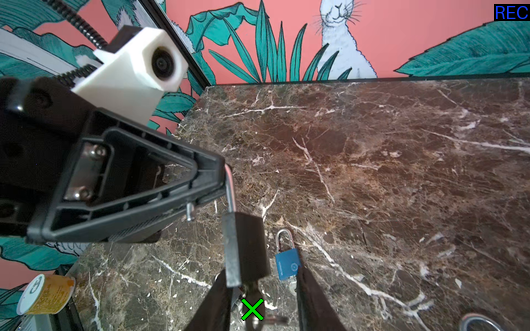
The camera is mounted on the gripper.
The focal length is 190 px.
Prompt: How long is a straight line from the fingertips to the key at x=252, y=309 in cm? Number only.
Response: 1.3

